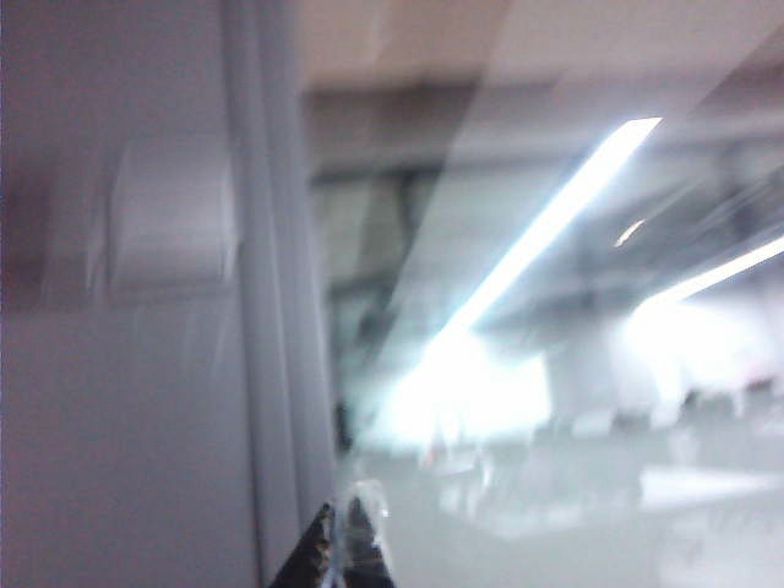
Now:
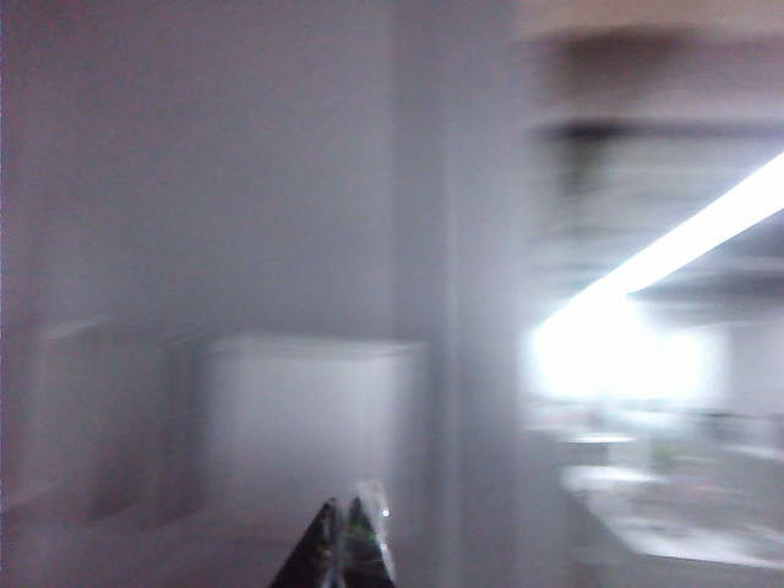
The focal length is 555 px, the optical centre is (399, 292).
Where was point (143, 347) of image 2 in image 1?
[40, 208]
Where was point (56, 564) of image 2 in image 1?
out of view
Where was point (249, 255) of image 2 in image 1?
[106, 151]
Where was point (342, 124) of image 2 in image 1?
[157, 79]
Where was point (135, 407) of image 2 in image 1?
[39, 243]
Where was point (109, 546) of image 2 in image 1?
[30, 328]
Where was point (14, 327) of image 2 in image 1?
out of view
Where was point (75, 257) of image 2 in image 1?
out of view
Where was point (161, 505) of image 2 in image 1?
[65, 297]
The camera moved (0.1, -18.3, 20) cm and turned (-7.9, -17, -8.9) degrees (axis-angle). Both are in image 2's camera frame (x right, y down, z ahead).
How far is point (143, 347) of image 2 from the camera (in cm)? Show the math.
Match in image 1: (40, 208)
Lens distortion: small
With the camera's turn undone = (40, 208) rotated by (7.9, 17, 8.9) degrees = (253, 105)
Disparity in y = 105 - 347 = -242 px
Pixels from centre = 105 - 292 = -187 px
Depth = (focal length * move down - pixels from centre * move ahead) / disparity = (555 * (-18.3) - (-187) * 20) / (-242) = (-10156.5 - (-3740)) / (-242) = -6416.5 / (-242) = 26.5 cm
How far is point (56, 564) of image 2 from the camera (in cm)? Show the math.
Match in image 1: out of view, so can't triangulate
Depth by eye ~ 26.0 cm
